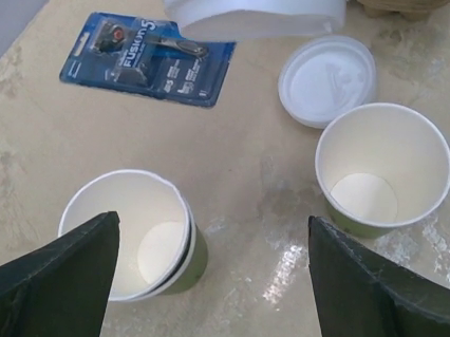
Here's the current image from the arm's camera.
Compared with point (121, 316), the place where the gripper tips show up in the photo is higher.
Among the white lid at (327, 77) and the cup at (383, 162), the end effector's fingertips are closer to the cup.
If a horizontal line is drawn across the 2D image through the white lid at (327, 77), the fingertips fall below it.
